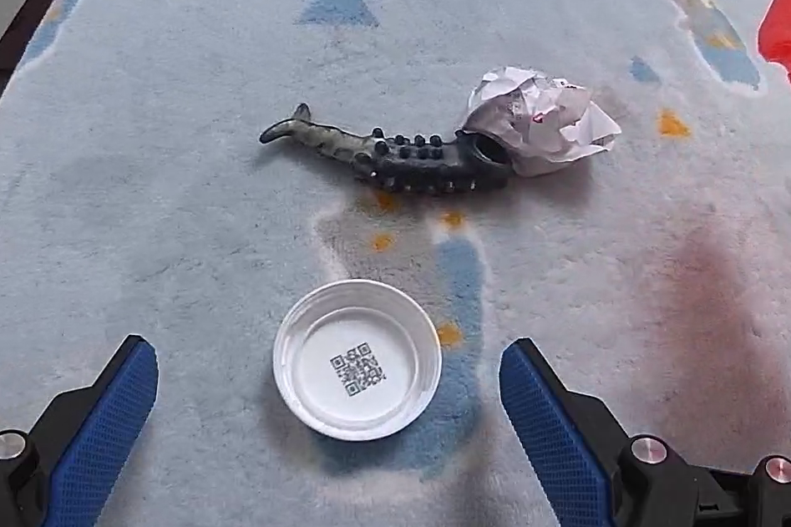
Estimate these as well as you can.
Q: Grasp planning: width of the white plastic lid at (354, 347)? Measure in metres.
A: Somewhere near 0.041 metres.
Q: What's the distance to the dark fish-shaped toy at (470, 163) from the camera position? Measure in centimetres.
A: It's roughly 14.6 centimetres from the lens.
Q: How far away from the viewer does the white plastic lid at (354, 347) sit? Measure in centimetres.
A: Maybe 13.0 centimetres.
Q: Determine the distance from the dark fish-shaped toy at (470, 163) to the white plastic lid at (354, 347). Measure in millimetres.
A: My estimate is 63 millimetres.
